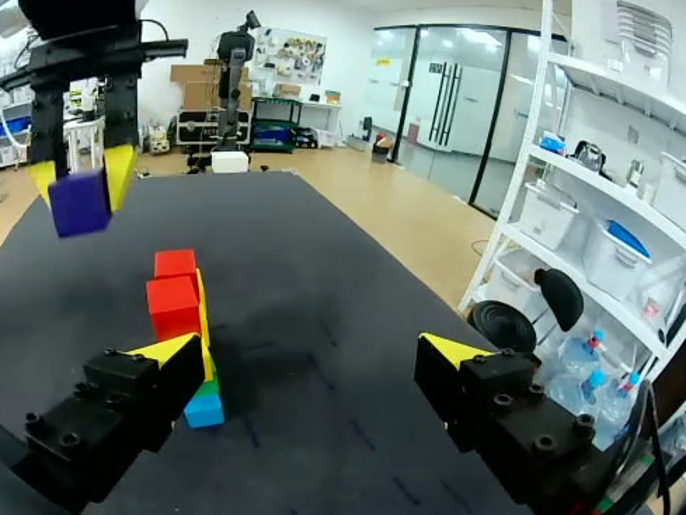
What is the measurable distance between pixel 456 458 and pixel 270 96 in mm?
4453

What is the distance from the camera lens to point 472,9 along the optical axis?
2.282 meters

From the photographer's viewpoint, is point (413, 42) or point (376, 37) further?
point (376, 37)

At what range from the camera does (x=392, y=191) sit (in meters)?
3.112

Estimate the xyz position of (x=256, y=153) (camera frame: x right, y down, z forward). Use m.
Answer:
(-1.114, -1.336, 3.546)

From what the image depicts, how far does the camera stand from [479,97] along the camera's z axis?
275.4 centimetres

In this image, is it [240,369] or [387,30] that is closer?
[240,369]

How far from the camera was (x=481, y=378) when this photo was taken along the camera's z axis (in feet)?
0.217

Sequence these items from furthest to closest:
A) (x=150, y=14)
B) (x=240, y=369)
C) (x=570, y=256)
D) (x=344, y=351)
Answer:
(x=150, y=14), (x=570, y=256), (x=344, y=351), (x=240, y=369)

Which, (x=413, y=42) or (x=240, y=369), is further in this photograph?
(x=413, y=42)

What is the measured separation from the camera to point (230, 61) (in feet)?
6.526

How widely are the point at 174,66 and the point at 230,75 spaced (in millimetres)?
1606

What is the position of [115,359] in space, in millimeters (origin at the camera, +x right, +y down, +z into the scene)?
(-61, 30, 60)

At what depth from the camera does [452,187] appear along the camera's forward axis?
3.406m

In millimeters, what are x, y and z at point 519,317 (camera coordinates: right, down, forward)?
(708, 252, 1019)

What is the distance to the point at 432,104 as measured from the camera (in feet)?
10.780

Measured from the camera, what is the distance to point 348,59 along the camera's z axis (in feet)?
12.418

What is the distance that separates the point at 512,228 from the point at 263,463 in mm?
1429

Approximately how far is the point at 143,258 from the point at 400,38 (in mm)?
4394

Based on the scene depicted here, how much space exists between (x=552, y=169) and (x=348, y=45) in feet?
12.114

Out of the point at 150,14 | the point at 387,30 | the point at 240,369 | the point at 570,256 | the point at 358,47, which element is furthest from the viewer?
the point at 358,47

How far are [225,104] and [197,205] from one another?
224.1cm

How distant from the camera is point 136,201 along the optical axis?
0.471m
